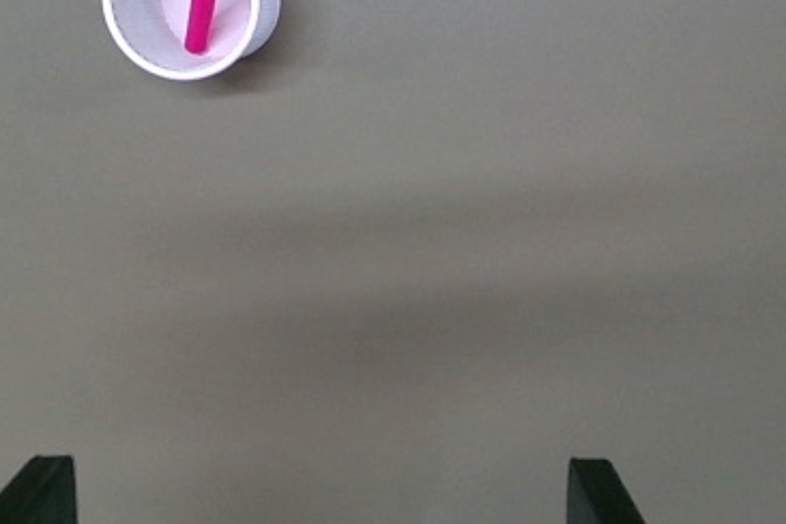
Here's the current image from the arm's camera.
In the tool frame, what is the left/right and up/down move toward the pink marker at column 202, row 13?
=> 9.8cm left, 12.1cm up
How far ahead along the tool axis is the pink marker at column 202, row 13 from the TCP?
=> roughly 36.1cm
